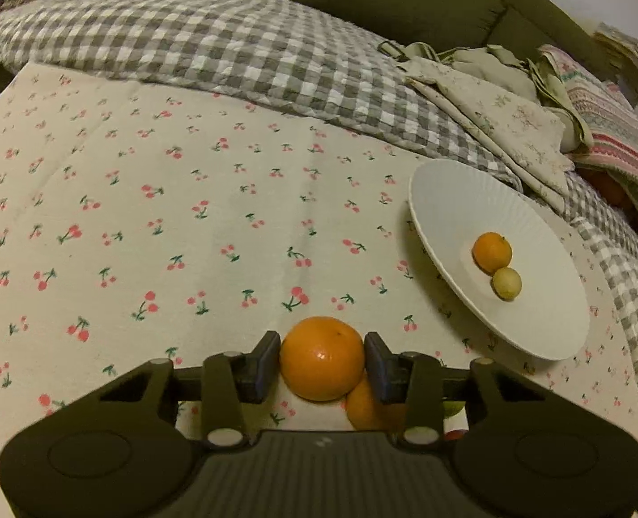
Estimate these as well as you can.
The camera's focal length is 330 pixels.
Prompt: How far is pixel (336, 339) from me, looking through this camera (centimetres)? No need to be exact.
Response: About 14cm.

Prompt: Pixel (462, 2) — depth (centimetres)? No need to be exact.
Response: Close to 60cm.

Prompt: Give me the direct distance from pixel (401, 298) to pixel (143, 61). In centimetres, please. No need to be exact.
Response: It's about 35cm.

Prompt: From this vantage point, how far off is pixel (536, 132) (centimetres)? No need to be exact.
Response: Roughly 46cm.

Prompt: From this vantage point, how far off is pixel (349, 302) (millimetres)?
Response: 207mm from the camera.

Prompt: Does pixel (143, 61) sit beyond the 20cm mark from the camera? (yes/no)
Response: Yes

